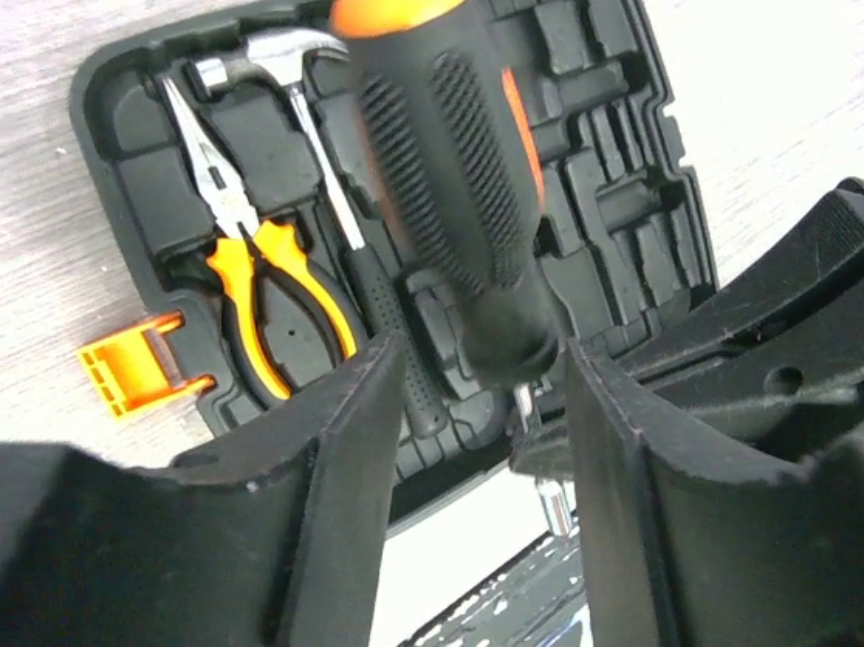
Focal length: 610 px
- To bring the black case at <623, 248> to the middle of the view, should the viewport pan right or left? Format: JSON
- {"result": "right"}
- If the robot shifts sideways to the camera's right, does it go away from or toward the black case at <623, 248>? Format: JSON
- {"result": "toward"}
